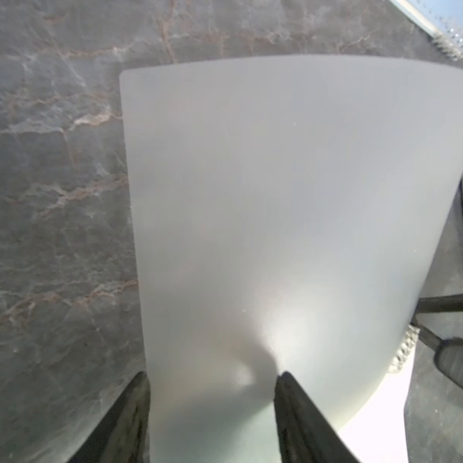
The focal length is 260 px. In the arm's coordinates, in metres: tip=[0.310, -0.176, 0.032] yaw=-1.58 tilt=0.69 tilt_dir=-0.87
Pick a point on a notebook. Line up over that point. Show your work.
Notebook: pixel (439, 16)
Where the gripper would land: (186, 352)
Error right in the picture ≈ 0.222 m
Error up in the picture ≈ 0.211 m
Picture right, in the arm's axes = (cos(yaw), sin(yaw)) = (cos(-1.58), sin(-1.58)) = (-0.009, -1.000)
Picture up, in the arm's axes = (-sin(yaw), cos(yaw)) = (1.000, -0.009)
Move = error right × picture right + error up × picture up = 0.222 × (-0.009, -1.000) + 0.211 × (1.000, -0.009) = (0.209, -0.224) m
Target = tip + move = (0.310, -0.176) + (0.209, -0.224) = (0.519, -0.400) m
Length of the move = √(0.209² + (-0.224)²) = 0.306 m
Lined up before the move (within 0.02 m)? 0.306 ≥ 0.02, so no
